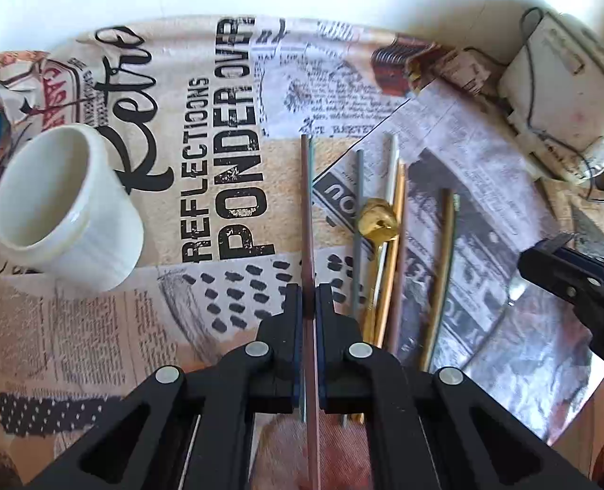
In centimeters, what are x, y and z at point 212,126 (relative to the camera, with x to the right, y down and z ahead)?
(-8.5, -11.0, 25.0)

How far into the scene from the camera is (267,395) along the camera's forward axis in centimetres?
6.9

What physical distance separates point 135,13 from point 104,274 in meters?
0.29

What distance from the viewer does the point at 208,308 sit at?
0.640 ft

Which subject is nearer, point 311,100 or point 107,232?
point 107,232

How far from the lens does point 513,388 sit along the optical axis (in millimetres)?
205

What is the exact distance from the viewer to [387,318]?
0.697 ft

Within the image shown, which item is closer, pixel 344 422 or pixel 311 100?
pixel 344 422

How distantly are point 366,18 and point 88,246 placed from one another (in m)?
0.39

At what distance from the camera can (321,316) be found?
101 millimetres

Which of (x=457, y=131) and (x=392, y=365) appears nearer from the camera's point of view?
(x=392, y=365)

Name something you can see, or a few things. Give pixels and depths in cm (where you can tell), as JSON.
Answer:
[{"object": "newspaper-print cloth", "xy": [225, 181], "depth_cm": 23.2}, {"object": "white cup", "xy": [69, 209]}, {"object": "thin pink chopstick", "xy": [308, 209]}, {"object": "grey chopstick", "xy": [360, 199], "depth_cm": 24.6}, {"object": "gold spoon", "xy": [379, 218], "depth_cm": 23.9}]

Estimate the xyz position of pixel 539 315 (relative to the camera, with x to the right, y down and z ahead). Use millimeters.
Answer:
(261, 86, 237)

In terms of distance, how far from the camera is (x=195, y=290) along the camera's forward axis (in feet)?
0.65

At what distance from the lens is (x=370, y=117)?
28.8 centimetres

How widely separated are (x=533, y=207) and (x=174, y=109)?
0.45 meters

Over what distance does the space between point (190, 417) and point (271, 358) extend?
0.098 feet

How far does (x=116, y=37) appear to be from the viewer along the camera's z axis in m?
0.20
